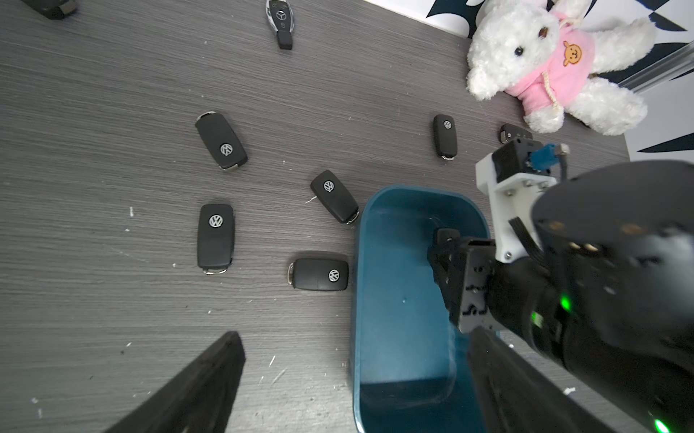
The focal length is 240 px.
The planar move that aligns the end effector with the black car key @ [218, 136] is 15.5 cm left and 3.2 cm up.
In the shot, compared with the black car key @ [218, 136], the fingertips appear lower.
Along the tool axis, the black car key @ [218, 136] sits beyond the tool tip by 22.4 cm.
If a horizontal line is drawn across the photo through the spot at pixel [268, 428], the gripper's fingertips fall above it.
